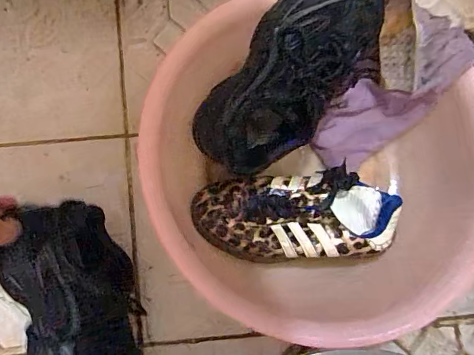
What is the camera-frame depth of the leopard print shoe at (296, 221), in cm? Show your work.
Opposite edges: (191, 220), (401, 209)
Physical span parallel to the image plane ≈ 24.5 cm
Span in the image = √((401 − 191)² + (220 − 209)²) = 210 px
Focal length ≈ 420 px
Distance from the camera = focal length × physical span ÷ span in the image = 420 × 24.5 ÷ 210 = 49.0 cm
